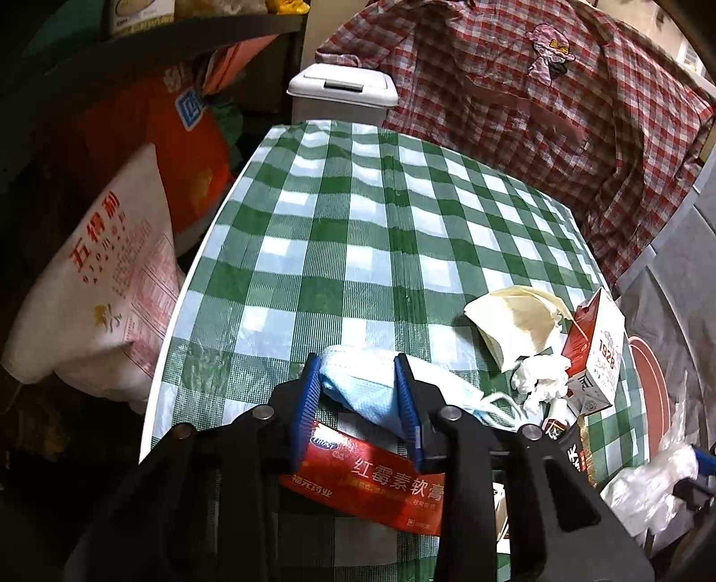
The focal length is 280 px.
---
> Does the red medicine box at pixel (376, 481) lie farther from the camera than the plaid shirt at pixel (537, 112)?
No
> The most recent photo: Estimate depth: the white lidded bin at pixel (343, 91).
Roughly 36 cm.
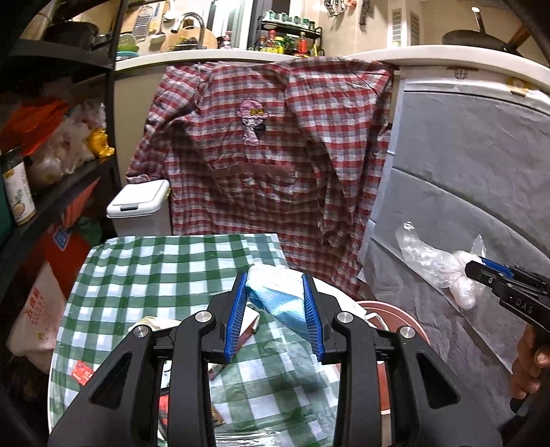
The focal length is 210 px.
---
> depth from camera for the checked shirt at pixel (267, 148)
Maybe 64 cm.
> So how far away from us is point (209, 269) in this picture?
40 cm from the camera.
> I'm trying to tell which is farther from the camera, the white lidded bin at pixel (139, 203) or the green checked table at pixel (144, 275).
The more distant is the white lidded bin.
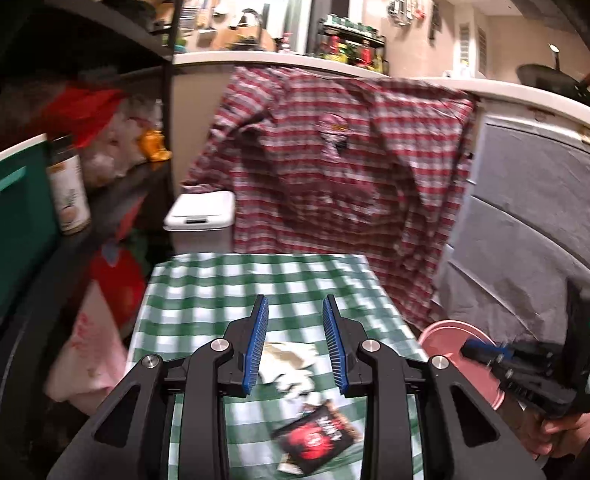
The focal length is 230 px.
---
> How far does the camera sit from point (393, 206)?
About 65 cm.
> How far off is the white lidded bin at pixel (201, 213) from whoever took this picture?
Depth: 61 cm.
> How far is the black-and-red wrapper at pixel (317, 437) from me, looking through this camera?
It's roughly 20 cm from the lens.
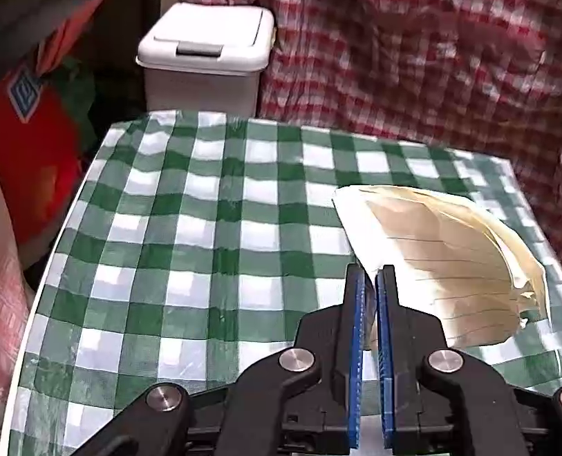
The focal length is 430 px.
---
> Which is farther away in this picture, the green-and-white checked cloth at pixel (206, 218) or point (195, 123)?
Point (195, 123) is further away.
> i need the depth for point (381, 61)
Depth: 72 cm.
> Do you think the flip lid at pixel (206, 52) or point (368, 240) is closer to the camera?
Point (368, 240) sits closer.
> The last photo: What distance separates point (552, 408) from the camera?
It's 6 cm away.
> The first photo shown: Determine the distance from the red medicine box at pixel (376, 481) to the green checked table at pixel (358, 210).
~19 cm
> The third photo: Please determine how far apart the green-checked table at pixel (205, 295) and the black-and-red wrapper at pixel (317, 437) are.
Looks like 30 cm.
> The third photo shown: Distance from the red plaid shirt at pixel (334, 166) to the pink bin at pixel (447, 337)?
That's roughly 58 cm.
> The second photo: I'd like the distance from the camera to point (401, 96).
I'd estimate 37 cm.
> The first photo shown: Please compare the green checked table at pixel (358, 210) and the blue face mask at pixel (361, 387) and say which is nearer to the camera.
The blue face mask is closer.
